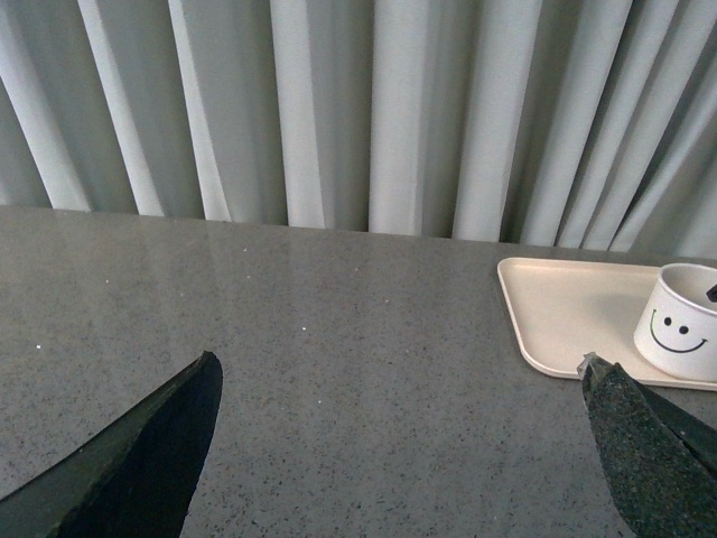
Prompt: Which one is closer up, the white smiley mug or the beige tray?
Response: The white smiley mug

